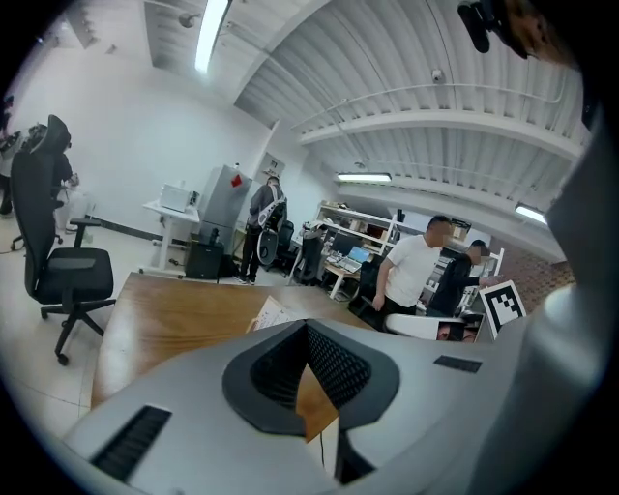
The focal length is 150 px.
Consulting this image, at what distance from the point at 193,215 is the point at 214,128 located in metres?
1.654

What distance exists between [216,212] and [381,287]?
2212mm

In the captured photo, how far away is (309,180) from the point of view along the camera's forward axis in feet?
11.525

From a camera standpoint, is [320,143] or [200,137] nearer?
[200,137]

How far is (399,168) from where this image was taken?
8.097 ft

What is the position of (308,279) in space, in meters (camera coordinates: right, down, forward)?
(0.016, 0.500, 1.982)

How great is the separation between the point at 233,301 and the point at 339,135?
3017mm

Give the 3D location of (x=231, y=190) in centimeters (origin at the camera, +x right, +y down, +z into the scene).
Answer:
(-109.4, -77.1, 192.6)

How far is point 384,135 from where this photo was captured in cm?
185.1

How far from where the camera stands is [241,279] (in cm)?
206.5

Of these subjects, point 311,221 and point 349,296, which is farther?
point 349,296

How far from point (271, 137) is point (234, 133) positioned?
2.240 feet

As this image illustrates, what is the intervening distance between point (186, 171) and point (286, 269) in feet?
9.241

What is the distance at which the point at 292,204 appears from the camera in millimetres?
3400

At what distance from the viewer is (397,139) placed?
1.797m

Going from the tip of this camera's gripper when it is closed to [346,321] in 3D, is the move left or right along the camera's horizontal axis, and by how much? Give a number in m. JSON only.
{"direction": "right", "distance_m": 0.202}

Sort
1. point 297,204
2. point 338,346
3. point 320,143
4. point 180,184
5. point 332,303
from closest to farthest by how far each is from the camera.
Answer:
point 338,346 < point 332,303 < point 180,184 < point 320,143 < point 297,204

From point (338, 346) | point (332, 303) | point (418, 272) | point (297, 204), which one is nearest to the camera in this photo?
point (338, 346)

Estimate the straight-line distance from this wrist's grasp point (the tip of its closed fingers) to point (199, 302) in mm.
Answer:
494

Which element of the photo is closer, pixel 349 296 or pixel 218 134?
pixel 218 134

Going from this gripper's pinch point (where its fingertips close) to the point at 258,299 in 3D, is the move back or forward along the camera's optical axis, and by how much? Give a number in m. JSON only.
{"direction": "forward", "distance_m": 0.491}

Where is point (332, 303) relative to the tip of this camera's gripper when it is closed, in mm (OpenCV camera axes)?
(152, 321, 766)

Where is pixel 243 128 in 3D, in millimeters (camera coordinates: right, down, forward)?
(-1159, -2116, 2130)

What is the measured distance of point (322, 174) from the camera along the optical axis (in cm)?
375.9

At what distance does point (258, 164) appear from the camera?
7.887 ft

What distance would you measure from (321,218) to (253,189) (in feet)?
6.769

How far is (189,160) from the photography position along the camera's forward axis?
1.761 meters
